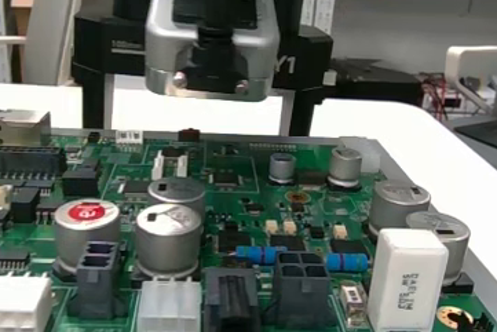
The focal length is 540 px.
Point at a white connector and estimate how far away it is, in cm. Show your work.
Position in the image: (167, 320)
Opposite edges: (138, 314), (200, 314)
Size in the image = 200 - 138 = 62 px
Physical size ≈ 1.4 cm
Distance from the camera = focal length × physical size / size in the image = 540 × 1.4 / 62 = 12.2 cm
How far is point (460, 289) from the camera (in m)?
0.147
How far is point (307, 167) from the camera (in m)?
0.231
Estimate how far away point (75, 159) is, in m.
0.228
